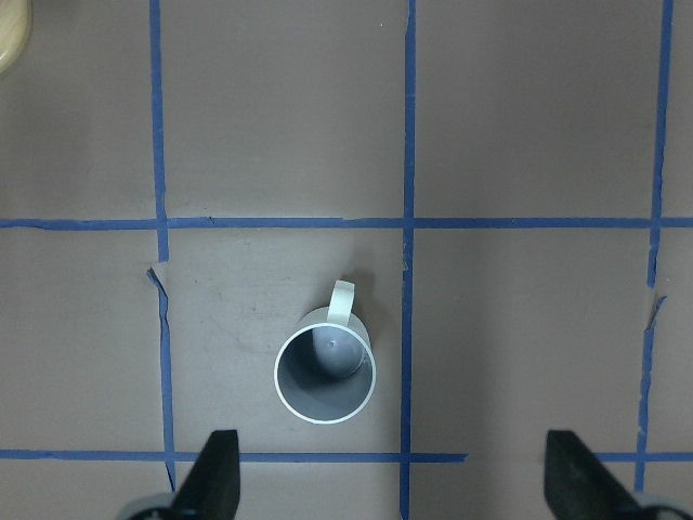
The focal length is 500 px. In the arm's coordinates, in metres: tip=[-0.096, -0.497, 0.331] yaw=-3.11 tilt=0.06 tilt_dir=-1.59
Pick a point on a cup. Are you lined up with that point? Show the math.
Cup: at (326, 363)
Where the gripper would land: (363, 303)
Error right in the picture ≈ -0.040 m
Error up in the picture ≈ -0.060 m
Picture right, in the arm's axes = (cos(yaw), sin(yaw)) = (cos(-3.11), sin(-3.11)) = (-1.000, -0.032)
Picture up, in the arm's axes = (-sin(yaw), cos(yaw)) = (0.032, -1.000)
Move = error right × picture right + error up × picture up = -0.040 × (-1.000, -0.032) + (-0.060) × (0.032, -1.000) = (0.038, 0.061) m
Goal = tip + move = (-0.096, -0.497) + (0.038, 0.061) = (-0.058, -0.436) m
Length of the move = √(0.038² + 0.061²) = 0.072 m
Lined up (within 0.02 m)? 0.072 ≥ 0.02, so no
